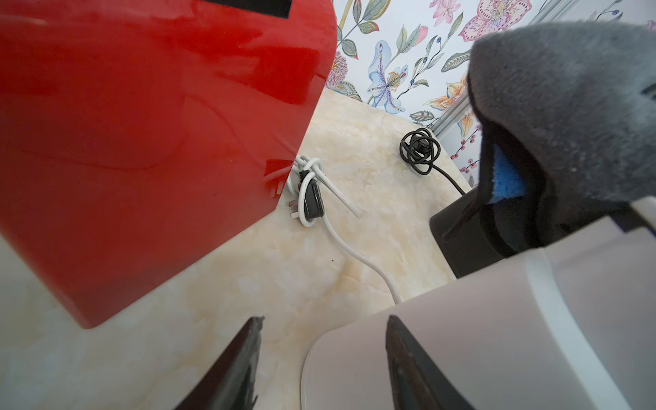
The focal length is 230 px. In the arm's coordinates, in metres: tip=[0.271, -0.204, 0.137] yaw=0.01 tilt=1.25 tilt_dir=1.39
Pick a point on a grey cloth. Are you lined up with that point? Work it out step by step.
Grey cloth: at (561, 80)
Spot straight below the gripper: (245, 373)
Gap right in the image ≈ 0.052 m
Gap up in the image ≈ 0.067 m
Image right, in the arm's axes = (cos(yaw), sin(yaw)) = (cos(0.01), sin(0.01)) = (1.000, 0.010)
Image up, in the arm's axes = (-sin(yaw), cos(yaw)) = (-0.010, 1.000)
Move = gap right · image right + gap up · image up = 0.052 · (1.000, 0.010) + 0.067 · (-0.010, 1.000) = (0.051, 0.068) m
New position = tip + move = (0.271, -0.204) + (0.051, 0.068) = (0.322, -0.136) m
Length of the move = √(0.051² + 0.068²) = 0.085 m
Lined up (within 0.02 m)? 0.085 ≥ 0.02, so no
